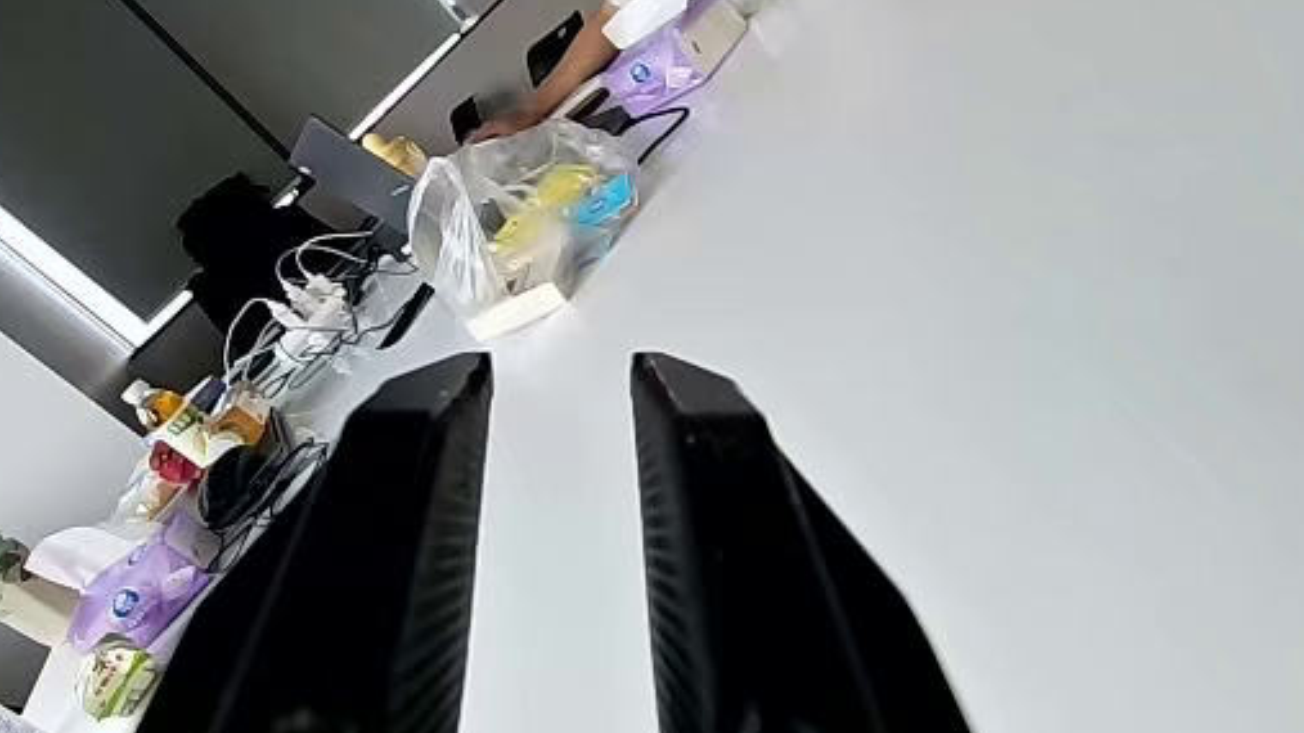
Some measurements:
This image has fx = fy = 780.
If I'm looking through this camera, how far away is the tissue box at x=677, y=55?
75.7 centimeters
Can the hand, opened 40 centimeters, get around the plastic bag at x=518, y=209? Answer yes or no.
yes
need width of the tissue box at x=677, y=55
6.5 centimeters
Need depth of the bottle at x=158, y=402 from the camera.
91.8 centimeters
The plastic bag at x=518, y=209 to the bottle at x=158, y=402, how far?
56.6 centimeters
